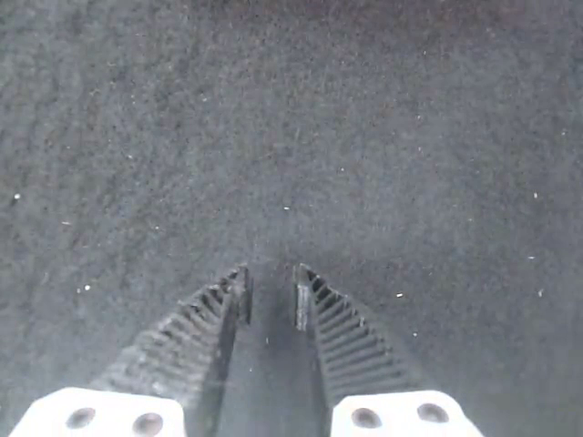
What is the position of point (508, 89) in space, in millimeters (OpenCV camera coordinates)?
(88, -50, 164)

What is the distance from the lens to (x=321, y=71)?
0.16m

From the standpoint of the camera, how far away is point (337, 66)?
0.16 meters

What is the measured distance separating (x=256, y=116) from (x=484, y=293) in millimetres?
111

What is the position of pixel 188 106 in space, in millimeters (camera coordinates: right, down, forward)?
(-38, -42, 159)

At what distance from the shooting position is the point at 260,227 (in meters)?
0.16

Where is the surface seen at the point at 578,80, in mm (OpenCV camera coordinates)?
(117, -54, 165)

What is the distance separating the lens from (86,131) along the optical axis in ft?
0.52

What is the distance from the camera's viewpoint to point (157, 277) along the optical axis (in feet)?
0.50

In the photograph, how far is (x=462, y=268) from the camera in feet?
0.52

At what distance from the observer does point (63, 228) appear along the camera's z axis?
6.07 inches

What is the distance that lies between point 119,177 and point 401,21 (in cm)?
12.5

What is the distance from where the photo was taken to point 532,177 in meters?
0.16

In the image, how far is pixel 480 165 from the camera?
16.3cm

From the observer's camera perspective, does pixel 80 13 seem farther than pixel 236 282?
Yes

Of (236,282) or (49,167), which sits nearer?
(236,282)

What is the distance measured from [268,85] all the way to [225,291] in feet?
0.28

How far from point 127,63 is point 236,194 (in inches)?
2.57

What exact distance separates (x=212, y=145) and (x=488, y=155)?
0.354ft
